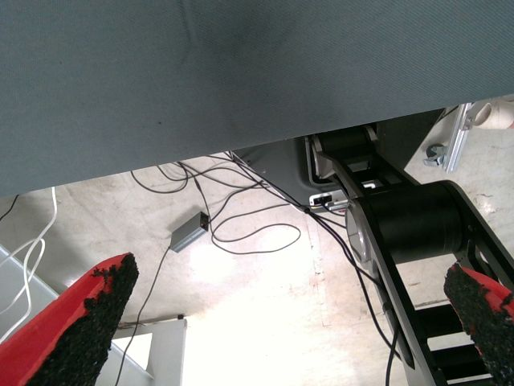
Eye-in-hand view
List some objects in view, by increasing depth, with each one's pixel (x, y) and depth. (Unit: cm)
- gray fabric panel: [88, 89], 16.7 cm
- metal profile bar: [463, 121], 111.0 cm
- gray power adapter: [197, 226], 134.2 cm

